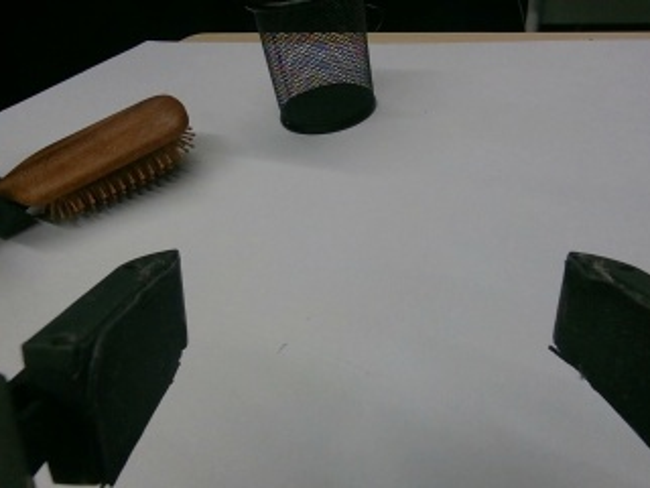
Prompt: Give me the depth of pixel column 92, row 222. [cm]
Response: Roughly 31.3cm from the viewpoint.

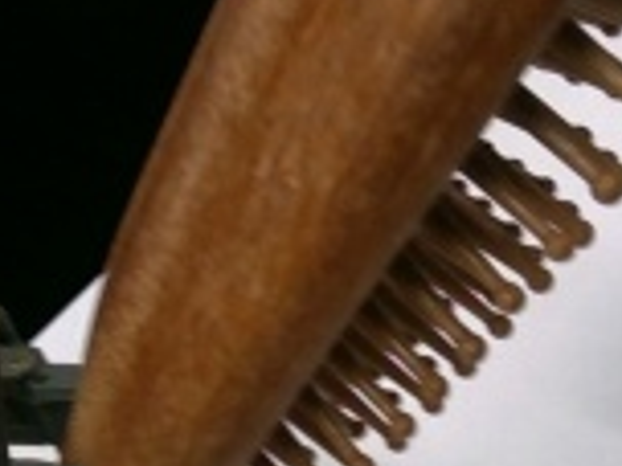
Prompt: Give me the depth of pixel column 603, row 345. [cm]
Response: Roughly 33.0cm from the viewpoint.

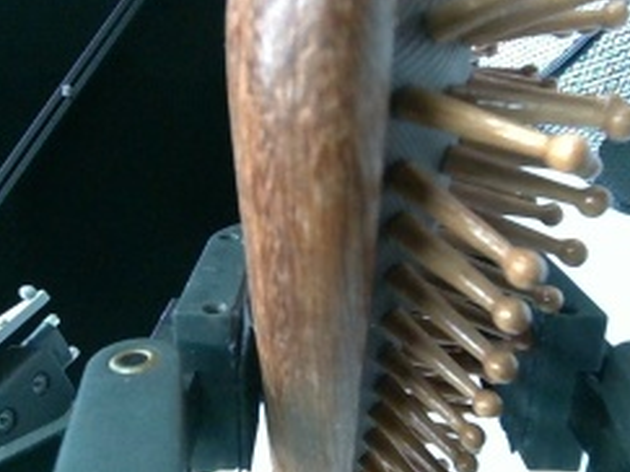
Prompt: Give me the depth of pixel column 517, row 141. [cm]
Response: Roughly 5.8cm from the viewpoint.

